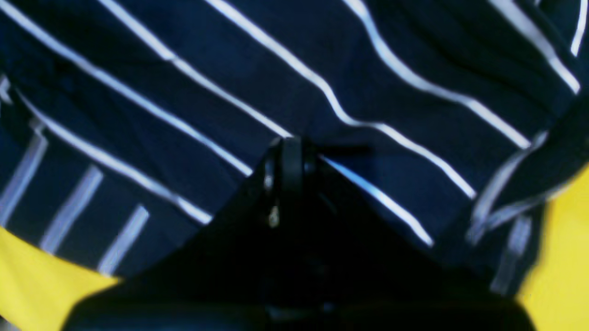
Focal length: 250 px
[request] depth check: the point at (574, 313) vs the point at (165, 67), which is farther
1: the point at (574, 313)
2: the point at (165, 67)
[reply] 1
[request] distance from camera to the point at (190, 89)?
1: 2.8 inches
2: 4.6 inches
[reply] 2
[request] How far is the point at (190, 89) away from the point at (18, 262)?
1: 23.4 inches
2: 10.9 inches
3: 50.3 inches
4: 5.1 inches
[reply] 4
[request] How much is the distance from the point at (574, 313) to the point at (165, 67)?
1: 10.9 inches
2: 6.9 inches
3: 4.4 inches
[reply] 1
[request] quick q: the point at (15, 261) under 3 inches from the cam?
1: Yes
2: No
[reply] 2
